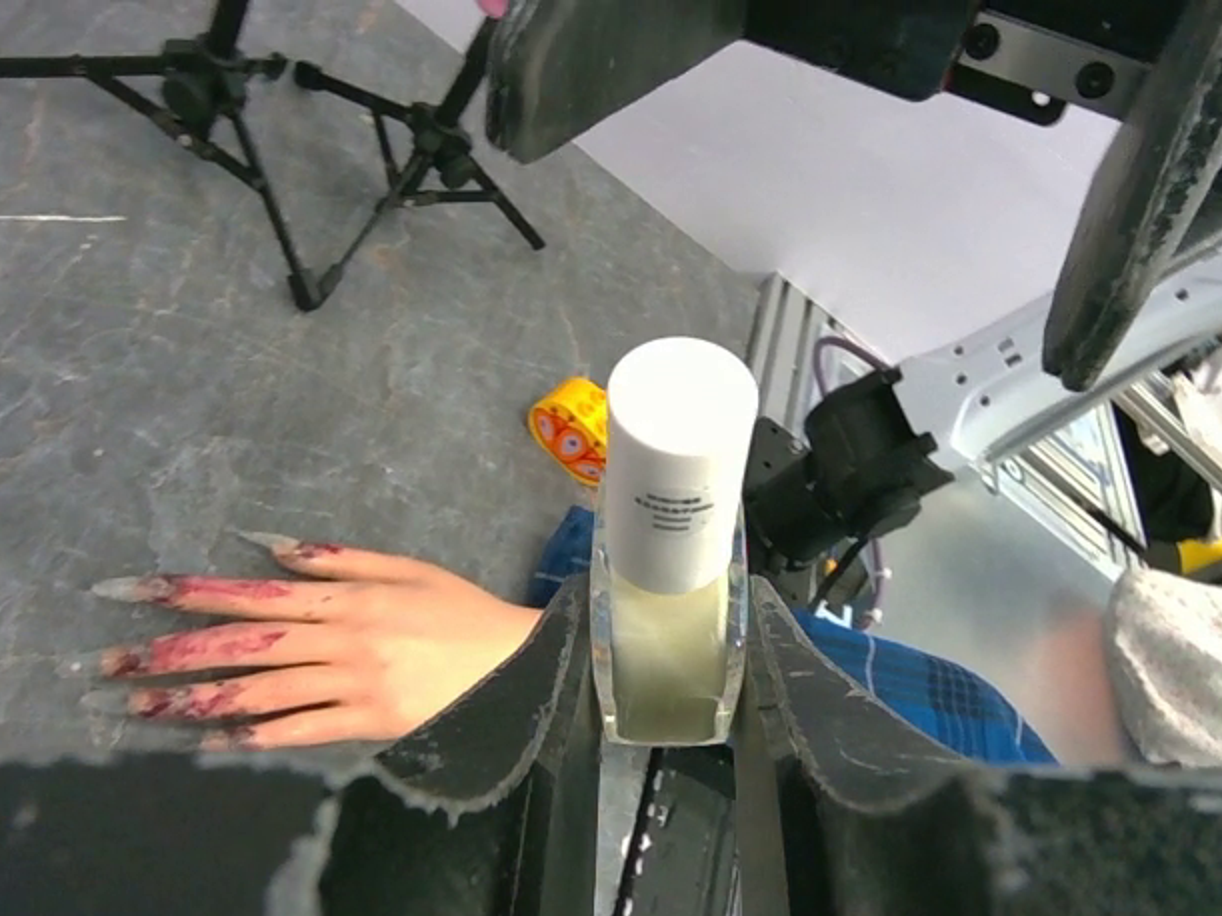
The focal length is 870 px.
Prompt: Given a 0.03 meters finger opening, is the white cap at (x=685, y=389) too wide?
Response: no

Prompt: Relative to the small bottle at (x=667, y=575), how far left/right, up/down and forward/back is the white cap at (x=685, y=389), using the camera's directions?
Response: 0.002 meters to the right, 0.020 meters up and 0.015 meters back

